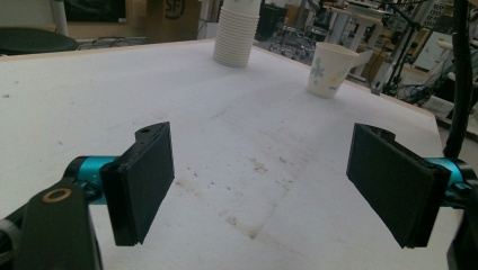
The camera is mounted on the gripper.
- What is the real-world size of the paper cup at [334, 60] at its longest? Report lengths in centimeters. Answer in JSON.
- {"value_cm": 9.7}
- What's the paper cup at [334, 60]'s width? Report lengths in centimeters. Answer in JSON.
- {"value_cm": 6.0}
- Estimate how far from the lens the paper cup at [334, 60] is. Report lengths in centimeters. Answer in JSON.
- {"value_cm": 39.1}
